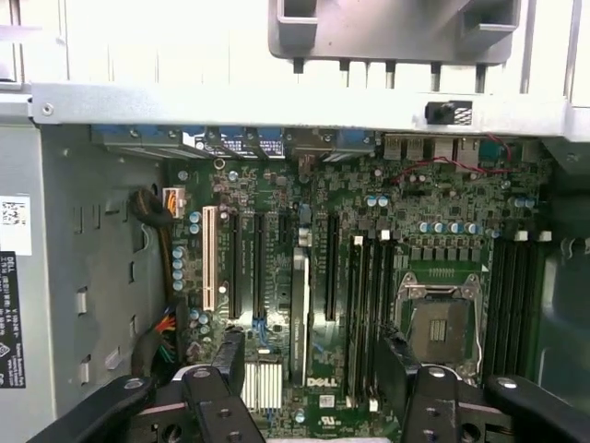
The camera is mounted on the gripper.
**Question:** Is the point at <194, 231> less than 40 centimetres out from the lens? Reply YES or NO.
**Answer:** YES

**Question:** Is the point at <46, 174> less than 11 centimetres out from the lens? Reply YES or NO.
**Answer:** NO

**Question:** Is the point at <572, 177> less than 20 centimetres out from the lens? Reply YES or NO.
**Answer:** NO

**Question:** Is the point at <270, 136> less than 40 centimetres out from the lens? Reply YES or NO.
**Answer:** YES

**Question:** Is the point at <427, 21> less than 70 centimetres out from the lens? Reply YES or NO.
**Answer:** YES

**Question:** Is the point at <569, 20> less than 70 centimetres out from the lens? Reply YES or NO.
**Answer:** YES

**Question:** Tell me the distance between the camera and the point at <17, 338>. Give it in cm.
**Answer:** 16.4

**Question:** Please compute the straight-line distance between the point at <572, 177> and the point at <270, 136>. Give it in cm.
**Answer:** 25.1

